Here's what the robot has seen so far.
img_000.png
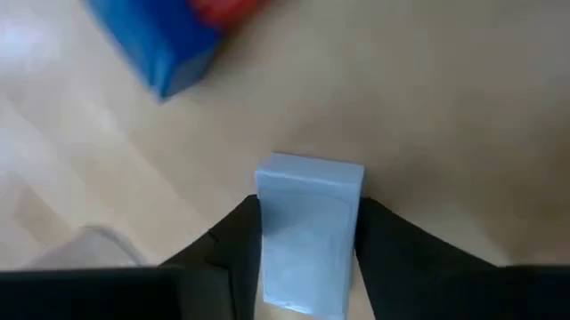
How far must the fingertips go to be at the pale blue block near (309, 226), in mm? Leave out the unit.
19
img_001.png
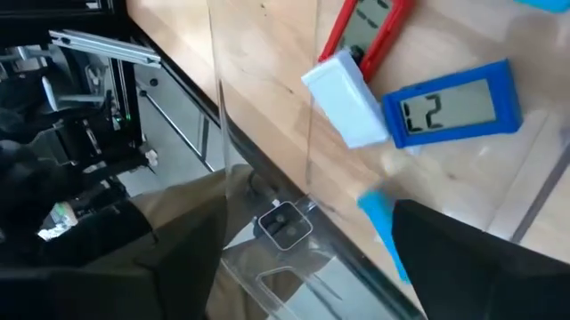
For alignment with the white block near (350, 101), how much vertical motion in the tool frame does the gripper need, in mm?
up: 25
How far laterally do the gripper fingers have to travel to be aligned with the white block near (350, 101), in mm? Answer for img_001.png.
right: 30
